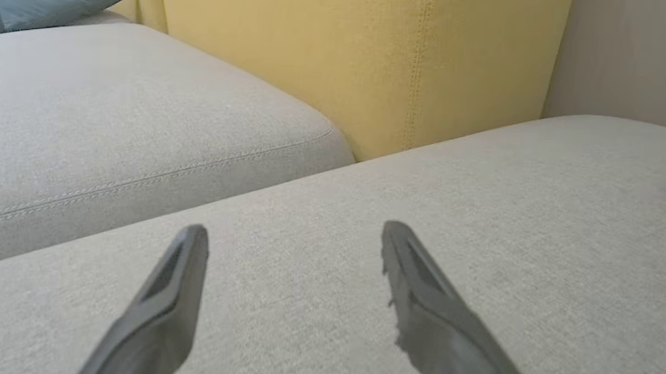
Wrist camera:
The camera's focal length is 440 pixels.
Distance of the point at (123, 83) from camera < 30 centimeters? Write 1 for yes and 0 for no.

0

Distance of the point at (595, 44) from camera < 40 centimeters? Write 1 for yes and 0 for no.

0

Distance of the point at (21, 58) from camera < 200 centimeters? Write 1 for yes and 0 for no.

1

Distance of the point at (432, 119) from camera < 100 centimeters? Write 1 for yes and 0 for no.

1

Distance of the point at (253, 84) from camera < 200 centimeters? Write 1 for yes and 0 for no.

1

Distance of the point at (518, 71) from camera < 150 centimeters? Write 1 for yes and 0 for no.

1

